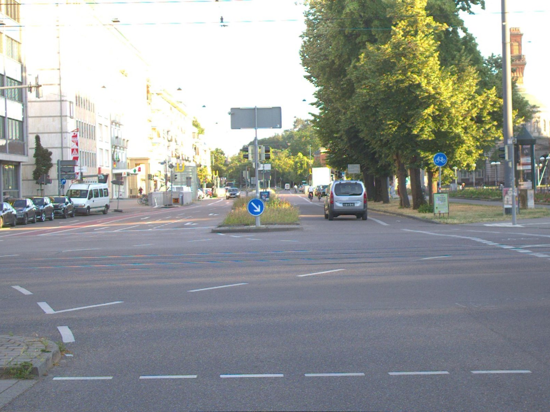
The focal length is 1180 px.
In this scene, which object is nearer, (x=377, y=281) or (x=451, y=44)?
(x=377, y=281)

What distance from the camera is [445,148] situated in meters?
60.1

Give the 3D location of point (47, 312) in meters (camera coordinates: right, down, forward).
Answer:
(-2.93, 1.36, 15.20)

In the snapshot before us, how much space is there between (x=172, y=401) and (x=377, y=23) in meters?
61.1

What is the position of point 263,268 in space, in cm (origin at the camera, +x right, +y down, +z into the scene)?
(-21, 115, 2182)

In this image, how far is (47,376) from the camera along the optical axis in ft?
32.1

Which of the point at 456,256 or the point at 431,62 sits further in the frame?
the point at 431,62

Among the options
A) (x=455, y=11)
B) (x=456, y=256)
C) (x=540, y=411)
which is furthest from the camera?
(x=455, y=11)

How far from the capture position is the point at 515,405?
28.1 feet

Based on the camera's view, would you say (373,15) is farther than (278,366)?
Yes

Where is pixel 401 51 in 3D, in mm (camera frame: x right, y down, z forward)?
(6402, -7760, 59490)

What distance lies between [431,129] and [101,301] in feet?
143

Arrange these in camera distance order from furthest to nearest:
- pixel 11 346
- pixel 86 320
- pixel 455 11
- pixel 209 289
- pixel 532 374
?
1. pixel 455 11
2. pixel 209 289
3. pixel 86 320
4. pixel 11 346
5. pixel 532 374

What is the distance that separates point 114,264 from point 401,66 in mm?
38270

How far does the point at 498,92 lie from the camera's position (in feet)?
197

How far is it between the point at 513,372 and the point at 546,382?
463mm

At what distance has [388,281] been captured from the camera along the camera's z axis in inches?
740

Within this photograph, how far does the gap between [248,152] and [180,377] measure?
32024 millimetres

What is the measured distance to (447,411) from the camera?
8348 mm

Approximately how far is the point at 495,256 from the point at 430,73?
35038 mm

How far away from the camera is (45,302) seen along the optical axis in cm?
1639

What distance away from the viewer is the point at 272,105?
46.1m

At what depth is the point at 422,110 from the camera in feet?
189
